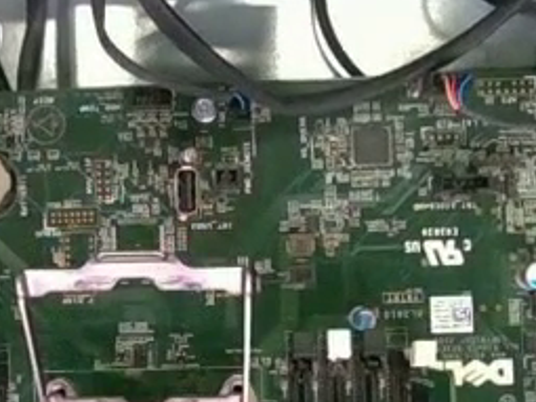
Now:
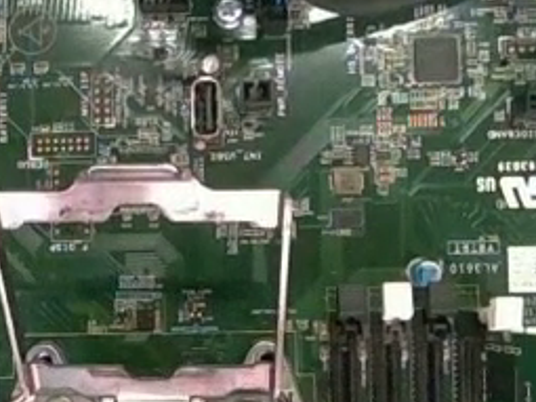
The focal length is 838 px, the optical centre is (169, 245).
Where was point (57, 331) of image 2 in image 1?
[70, 368]
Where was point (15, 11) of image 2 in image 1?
[31, 108]
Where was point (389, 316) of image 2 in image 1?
[333, 356]
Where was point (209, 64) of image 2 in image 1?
[189, 155]
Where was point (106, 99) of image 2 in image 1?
[106, 181]
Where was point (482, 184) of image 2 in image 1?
[409, 246]
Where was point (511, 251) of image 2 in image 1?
[433, 300]
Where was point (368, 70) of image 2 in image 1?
[317, 155]
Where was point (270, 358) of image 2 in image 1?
[239, 389]
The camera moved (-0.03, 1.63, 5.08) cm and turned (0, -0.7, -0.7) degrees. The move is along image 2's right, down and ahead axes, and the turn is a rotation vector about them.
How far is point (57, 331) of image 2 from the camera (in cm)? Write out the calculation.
In image 1: (70, 368)
Lens distortion: small
Without the rotation = (70, 368) rotated by (0, 0.7, 0.7) degrees = (79, 367)
Parallax in y = 367 - 331 = 36 px
Pixels from centre = 367 - 245 = 122 px
Depth = (focal length × move down - pixels from centre × move ahead) / parallax = (838 × 1.63 - 122 × 5.08) / 36 = (1365.94 - 619.76) / 36 = 746.18 / 36 = 20.7 cm
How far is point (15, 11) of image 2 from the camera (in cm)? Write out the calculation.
In image 1: (31, 108)
Lens distortion: small
Without the rotation = (31, 108) rotated by (0, 0.7, 0.7) degrees = (43, 107)
Parallax in y = 107 - 11 = 96 px
Pixels from centre = 107 - 245 = -138 px
Depth = (focal length × move down - pixels from centre × move ahead) / parallax = (838 × 1.63 - (-138) × 5.08) / 96 = (1365.94 - (-701.04)) / 96 = 2066.98 / 96 = 21.5 cm
